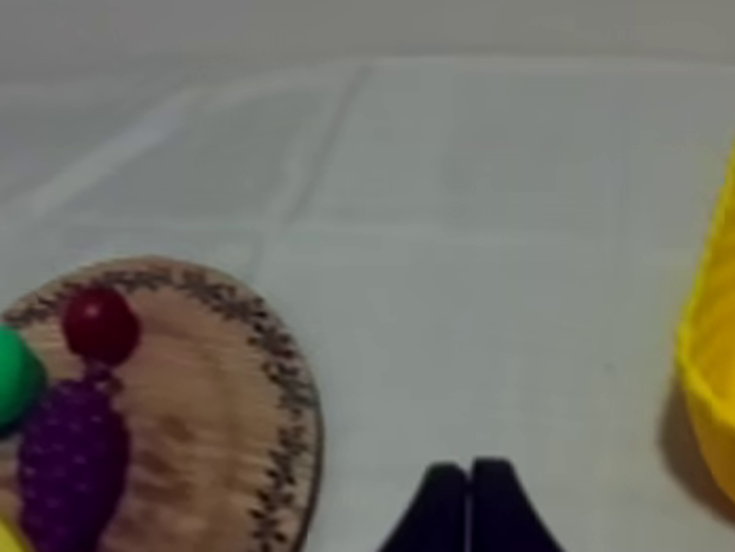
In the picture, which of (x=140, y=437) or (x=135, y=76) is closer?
(x=140, y=437)

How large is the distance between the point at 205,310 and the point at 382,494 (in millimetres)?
173

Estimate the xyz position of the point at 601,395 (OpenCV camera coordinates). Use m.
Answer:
(0.128, 0.066, 0.435)

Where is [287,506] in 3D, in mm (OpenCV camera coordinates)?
(-44, 121, 422)

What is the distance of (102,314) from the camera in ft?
1.637

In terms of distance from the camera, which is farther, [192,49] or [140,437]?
[192,49]

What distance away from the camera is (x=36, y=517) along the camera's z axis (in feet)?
1.359

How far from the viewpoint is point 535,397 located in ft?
1.458

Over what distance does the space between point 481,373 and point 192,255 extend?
22.5cm

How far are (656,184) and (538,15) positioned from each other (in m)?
0.175

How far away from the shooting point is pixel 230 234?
0.570 m

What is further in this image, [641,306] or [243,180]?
[243,180]

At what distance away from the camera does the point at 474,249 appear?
1.699 feet

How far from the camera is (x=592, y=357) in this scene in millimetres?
452

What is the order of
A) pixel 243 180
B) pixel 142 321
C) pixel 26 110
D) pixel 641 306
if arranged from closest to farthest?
pixel 641 306
pixel 142 321
pixel 243 180
pixel 26 110

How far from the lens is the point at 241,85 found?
679 mm

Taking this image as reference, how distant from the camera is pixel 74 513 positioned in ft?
1.373

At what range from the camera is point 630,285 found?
1.565 ft

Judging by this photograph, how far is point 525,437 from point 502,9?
34.6cm

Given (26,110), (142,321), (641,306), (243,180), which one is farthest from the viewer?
(26,110)

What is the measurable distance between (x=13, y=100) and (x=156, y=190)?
0.859 feet

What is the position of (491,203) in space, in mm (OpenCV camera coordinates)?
(82, -49, 541)

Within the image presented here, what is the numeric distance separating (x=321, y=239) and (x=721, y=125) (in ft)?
0.974
